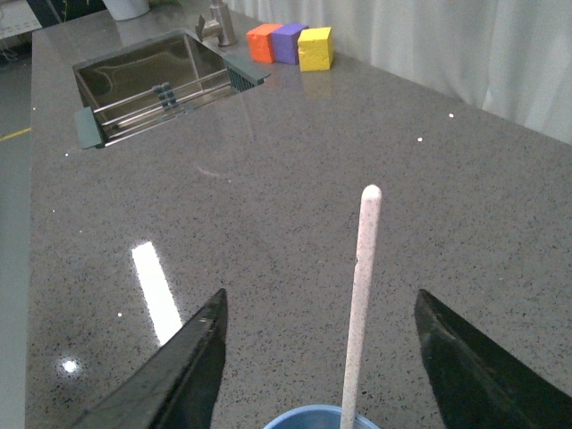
When the spot at pixel (29,264) and the spot at pixel (244,86) are compared by distance to the camera, the closer is the spot at pixel (29,264).
From where the picture was taken, the spot at pixel (96,349) is about 34.3 cm away.
In this photo, of the spot at pixel (164,280) and the spot at pixel (116,178), the one closer to the camera is the spot at pixel (164,280).
Relative to the camera, the spot at pixel (381,189) is deeper than the spot at pixel (309,407) by 27.1 cm.
